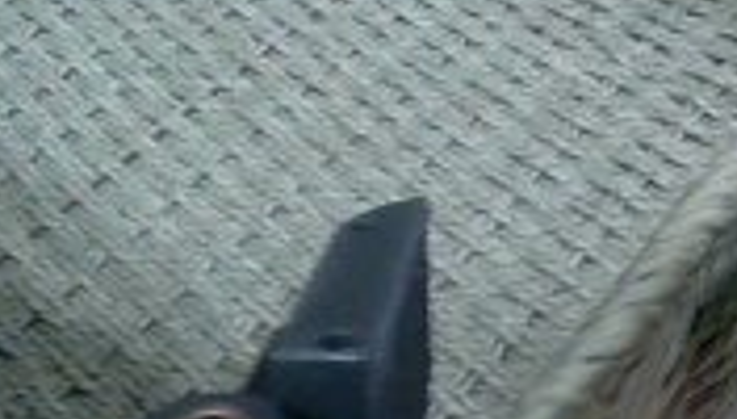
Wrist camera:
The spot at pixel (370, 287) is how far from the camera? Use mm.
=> 86 mm
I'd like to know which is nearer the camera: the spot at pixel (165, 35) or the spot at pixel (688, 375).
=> the spot at pixel (688, 375)
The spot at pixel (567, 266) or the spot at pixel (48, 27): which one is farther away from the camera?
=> the spot at pixel (48, 27)
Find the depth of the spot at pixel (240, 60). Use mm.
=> 292 mm
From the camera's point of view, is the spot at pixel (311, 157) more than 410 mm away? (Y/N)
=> N
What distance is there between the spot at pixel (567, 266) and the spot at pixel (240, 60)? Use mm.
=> 128 mm
